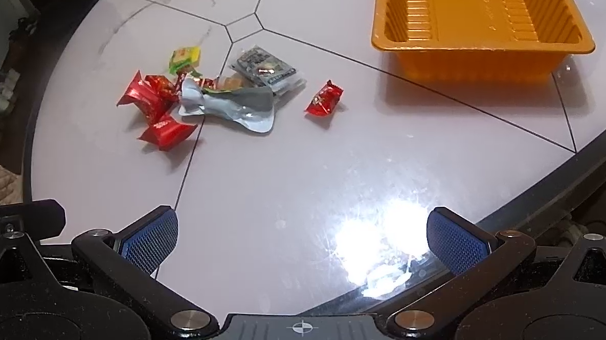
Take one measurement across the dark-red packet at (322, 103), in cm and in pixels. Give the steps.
Real size ≈ 3.7 cm
Edge pixels: (315, 116), (335, 85)
Size in the image = √((335 - 315)² + (116 - 85)²) = 37 px
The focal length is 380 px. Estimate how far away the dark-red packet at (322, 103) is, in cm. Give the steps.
Distance = focal length × real size / size in the image = 380 × 3.7 / 37 = 38.0 cm
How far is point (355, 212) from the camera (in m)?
0.316
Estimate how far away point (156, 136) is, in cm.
37.7
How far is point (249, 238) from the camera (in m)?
0.322
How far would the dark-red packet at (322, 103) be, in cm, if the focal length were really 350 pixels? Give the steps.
Distance = focal length × real size / size in the image = 350 × 3.7 / 37 = 35.0 cm
